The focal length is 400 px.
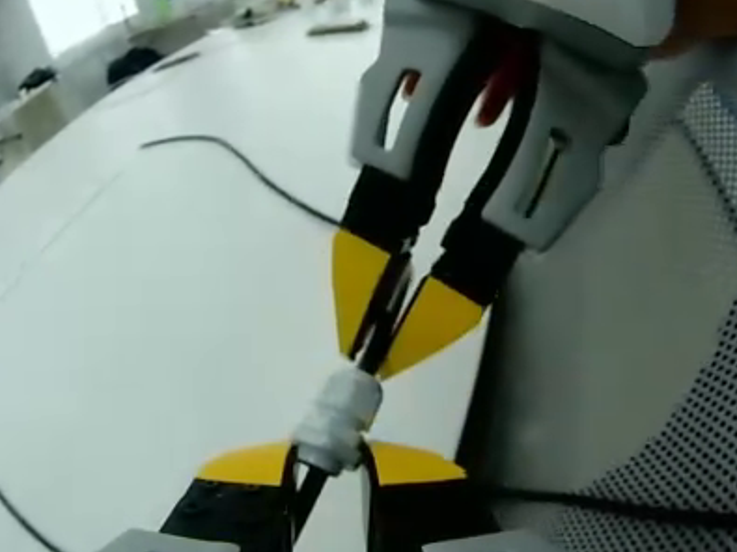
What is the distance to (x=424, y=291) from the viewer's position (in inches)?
4.78

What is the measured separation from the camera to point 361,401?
0.382 feet

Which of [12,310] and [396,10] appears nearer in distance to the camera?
[396,10]

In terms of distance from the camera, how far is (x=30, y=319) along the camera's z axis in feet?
1.085

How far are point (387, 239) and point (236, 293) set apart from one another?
0.763 feet

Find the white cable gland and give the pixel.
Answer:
[336,416]

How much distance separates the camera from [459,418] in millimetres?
231

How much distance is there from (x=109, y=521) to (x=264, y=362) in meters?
0.171

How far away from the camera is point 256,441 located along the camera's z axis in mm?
234

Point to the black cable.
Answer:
(372, 364)

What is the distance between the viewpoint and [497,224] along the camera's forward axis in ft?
0.358

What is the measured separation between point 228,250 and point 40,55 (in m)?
4.190

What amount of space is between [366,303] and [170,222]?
1.192 feet

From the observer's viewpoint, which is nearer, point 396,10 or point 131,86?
point 396,10

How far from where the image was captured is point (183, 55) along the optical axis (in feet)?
3.569

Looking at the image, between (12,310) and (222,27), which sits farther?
(222,27)

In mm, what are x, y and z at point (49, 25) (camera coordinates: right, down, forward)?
(-2847, -2326, 2163)

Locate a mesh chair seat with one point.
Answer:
(732, 338)

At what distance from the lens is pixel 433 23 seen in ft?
0.334

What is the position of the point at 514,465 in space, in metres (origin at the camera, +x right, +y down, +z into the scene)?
(0.089, 0.111, 0.205)
